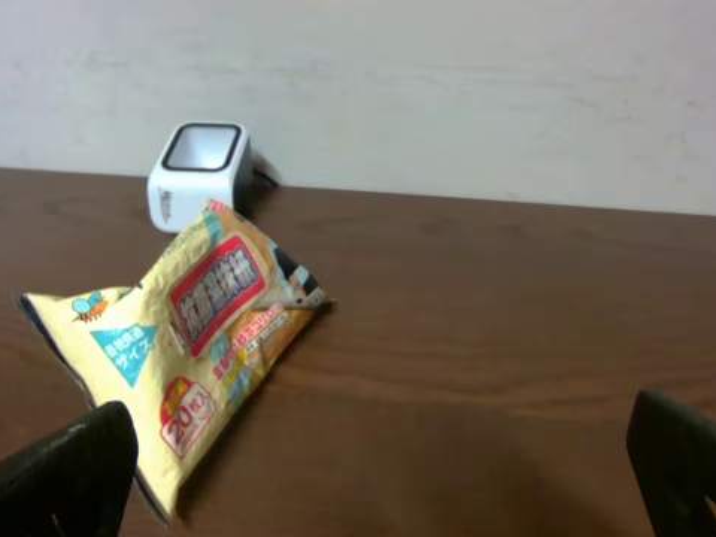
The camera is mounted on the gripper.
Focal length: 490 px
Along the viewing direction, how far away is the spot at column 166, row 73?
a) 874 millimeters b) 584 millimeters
b
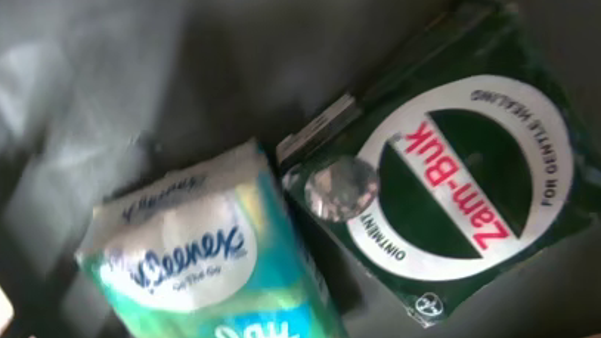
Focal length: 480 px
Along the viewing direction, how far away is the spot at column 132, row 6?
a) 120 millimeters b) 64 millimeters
a
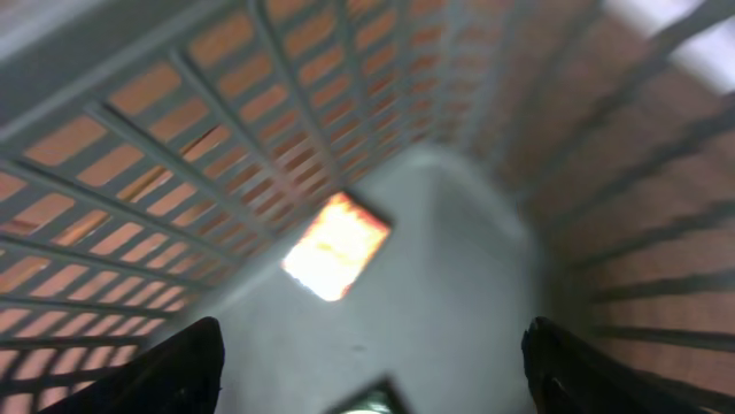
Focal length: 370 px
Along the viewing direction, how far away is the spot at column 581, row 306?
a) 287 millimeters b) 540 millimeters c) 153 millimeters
a
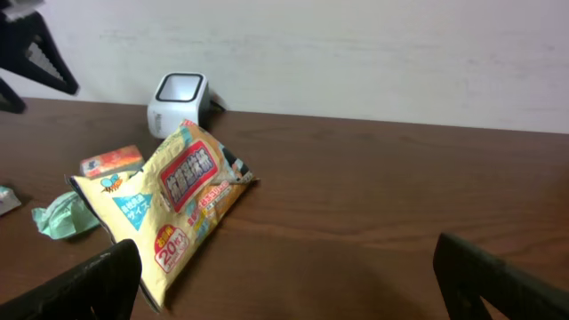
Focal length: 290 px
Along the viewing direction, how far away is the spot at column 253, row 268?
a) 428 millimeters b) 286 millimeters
b
